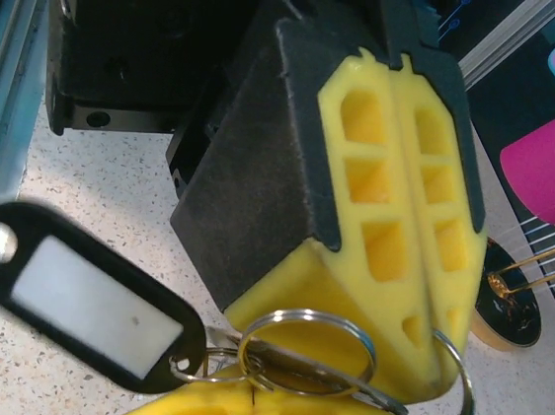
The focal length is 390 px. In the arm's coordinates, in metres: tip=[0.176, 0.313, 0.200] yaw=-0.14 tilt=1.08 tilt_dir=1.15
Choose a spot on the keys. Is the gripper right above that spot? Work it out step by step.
Keys: at (324, 377)
Spot straight below the gripper: (254, 383)
Gap right in the picture ≈ 0.001 m
Gap up in the picture ≈ -0.004 m
Picture right, in the arm's axes = (cos(yaw), sin(yaw)) = (cos(-0.14), sin(-0.14)) = (0.990, -0.140)
Picture up, in the arm's axes = (-sin(yaw), cos(yaw)) = (0.140, 0.990)
Move = gap right × picture right + gap up × picture up = 0.001 × (0.990, -0.140) + (-0.004) × (0.140, 0.990) = (0.000, -0.004) m
Goal = tip + move = (0.176, 0.313) + (0.000, -0.004) = (0.176, 0.309) m
Length of the move = √(0.000² + (-0.004)²) = 0.004 m
Lined up (within 0.02 m)? 0.004 < 0.02, so yes
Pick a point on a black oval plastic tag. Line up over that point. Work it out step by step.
Black oval plastic tag: at (84, 295)
Spot straight below the gripper: (254, 383)
Gap right in the picture ≈ -0.042 m
Gap up in the picture ≈ 0.012 m
Picture right, in the arm's axes = (cos(yaw), sin(yaw)) = (cos(-0.14), sin(-0.14)) = (0.990, -0.140)
Picture up, in the arm's axes = (-sin(yaw), cos(yaw)) = (0.140, 0.990)
Move = gap right × picture right + gap up × picture up = -0.042 × (0.990, -0.140) + 0.012 × (0.140, 0.990) = (-0.040, 0.018) m
Goal = tip + move = (0.176, 0.313) + (-0.040, 0.018) = (0.136, 0.331) m
Length of the move = √((-0.040)² + 0.018²) = 0.044 m
Lined up to begin with (within 0.02 m)? 0.044 ≥ 0.02, so no
